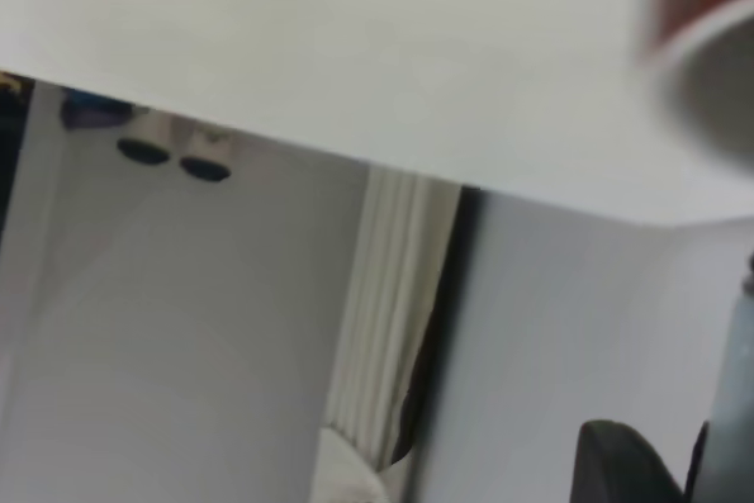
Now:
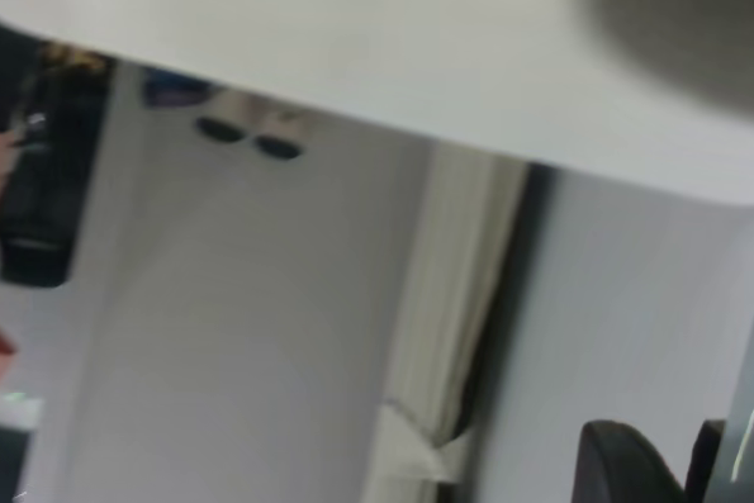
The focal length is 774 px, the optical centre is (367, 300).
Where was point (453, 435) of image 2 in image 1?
[394, 458]
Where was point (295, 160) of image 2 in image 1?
[224, 182]
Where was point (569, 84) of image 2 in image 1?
[499, 108]
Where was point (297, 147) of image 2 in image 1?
[224, 169]
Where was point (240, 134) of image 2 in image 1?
[164, 156]
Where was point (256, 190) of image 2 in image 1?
[184, 212]
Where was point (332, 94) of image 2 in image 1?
[256, 117]
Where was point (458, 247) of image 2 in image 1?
[392, 267]
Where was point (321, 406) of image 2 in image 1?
[257, 432]
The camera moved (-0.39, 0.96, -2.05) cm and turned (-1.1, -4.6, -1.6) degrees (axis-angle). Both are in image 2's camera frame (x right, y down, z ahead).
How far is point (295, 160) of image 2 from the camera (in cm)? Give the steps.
In image 1: (224, 182)
Lens distortion: small
With the camera's turn undone = (224, 182) rotated by (1.1, 4.6, 1.6) degrees = (291, 165)
Disparity in y = 165 - 160 = 5 px, too small to triangulate
Depth by eye: about 133.4 cm
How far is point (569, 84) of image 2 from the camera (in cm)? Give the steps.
In image 1: (499, 108)
Lens distortion: small
With the camera's turn undone = (499, 108) rotated by (1.1, 4.6, 1.6) degrees = (570, 93)
Disparity in y = 93 - 84 = 9 px, too small to triangulate
Depth by eye: about 40.1 cm
